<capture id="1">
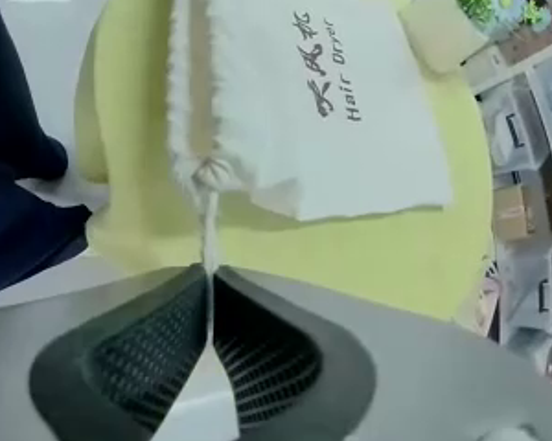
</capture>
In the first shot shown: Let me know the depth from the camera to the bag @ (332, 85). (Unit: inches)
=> Approx. 8.2 inches
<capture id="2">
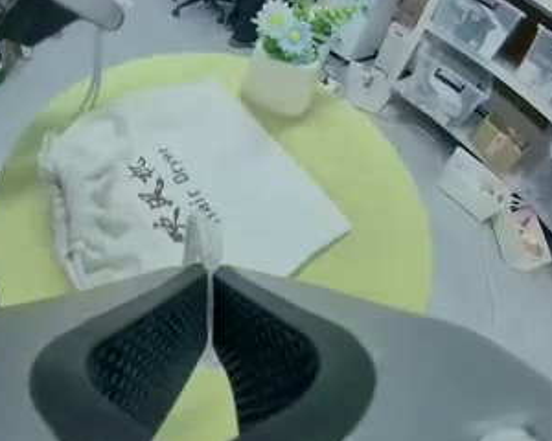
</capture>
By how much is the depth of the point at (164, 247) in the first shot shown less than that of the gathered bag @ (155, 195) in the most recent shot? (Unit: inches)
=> 4.0 inches
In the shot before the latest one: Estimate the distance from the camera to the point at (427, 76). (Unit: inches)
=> Approx. 11.9 inches
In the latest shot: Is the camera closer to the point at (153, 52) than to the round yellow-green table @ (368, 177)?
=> No
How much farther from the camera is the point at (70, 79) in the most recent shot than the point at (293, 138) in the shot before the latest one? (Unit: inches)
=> 34.9 inches
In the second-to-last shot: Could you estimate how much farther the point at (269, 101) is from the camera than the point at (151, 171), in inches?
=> Approx. 1.1 inches
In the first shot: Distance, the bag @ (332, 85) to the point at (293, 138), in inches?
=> Approx. 2.7 inches
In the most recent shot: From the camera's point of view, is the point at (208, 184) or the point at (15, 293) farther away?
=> The point at (208, 184)
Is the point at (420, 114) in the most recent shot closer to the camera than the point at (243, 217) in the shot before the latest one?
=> No
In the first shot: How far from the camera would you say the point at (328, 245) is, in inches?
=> Approx. 8.1 inches
